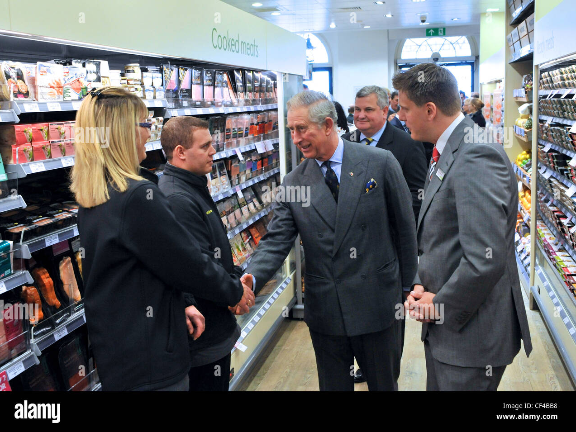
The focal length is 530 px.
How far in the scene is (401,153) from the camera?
387 cm

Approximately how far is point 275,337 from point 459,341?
2.92 meters

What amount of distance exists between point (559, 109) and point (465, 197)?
3.09 meters

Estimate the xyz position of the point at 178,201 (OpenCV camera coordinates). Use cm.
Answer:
(-45, -6, 219)

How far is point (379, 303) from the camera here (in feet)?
7.85

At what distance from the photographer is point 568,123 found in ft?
13.3

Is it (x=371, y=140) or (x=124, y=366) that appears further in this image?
(x=371, y=140)

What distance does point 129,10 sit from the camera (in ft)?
8.05

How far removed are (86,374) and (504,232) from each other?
6.62 feet

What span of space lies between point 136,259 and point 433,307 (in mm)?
1016

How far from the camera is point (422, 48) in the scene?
19.1m

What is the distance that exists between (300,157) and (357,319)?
2892mm

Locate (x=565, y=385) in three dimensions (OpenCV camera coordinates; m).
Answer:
(1.87, 1.14, 3.60)

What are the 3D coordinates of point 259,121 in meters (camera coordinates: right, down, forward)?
(-0.25, -0.80, 4.52)

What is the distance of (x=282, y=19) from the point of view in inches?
551

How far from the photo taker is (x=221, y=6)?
11.8 feet

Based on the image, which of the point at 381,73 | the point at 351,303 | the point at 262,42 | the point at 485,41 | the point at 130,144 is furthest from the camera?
the point at 381,73

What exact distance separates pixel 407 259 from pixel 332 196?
0.52m

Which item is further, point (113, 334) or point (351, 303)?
point (351, 303)

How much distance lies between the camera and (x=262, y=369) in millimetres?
4034

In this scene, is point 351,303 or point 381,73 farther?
point 381,73

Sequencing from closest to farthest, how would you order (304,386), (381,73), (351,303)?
(351,303), (304,386), (381,73)

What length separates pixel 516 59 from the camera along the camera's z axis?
6.61 metres
